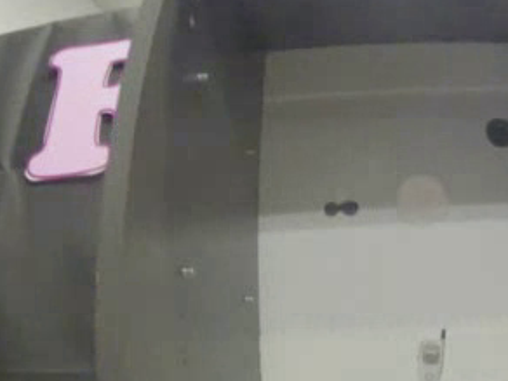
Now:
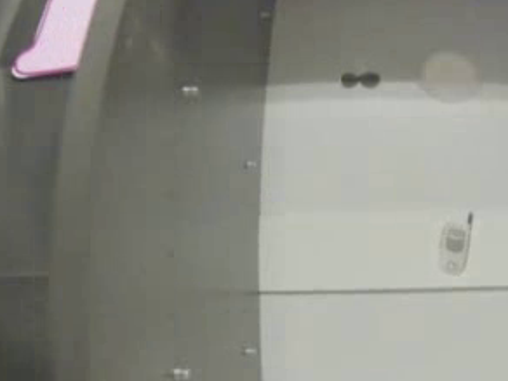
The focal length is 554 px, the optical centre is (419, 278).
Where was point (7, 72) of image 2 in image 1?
[21, 174]
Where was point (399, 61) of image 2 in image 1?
[376, 187]
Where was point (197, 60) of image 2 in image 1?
[190, 237]
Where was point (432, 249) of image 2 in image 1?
[411, 362]
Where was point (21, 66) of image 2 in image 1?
[34, 169]
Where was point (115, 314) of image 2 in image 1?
out of view
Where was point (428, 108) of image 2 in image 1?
[403, 231]
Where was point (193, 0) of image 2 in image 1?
[180, 188]
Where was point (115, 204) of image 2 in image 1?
out of view
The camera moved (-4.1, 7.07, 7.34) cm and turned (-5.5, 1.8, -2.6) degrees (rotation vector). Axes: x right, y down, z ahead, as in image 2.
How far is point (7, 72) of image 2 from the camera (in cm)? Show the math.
Same point in image 1: (21, 174)
Lens distortion: too large to triangulate
Depth by eye ~ 69.3 cm
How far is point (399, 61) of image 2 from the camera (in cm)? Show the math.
Same point in image 1: (376, 187)
Lens distortion: too large to triangulate
Depth by eye ~ 52.0 cm
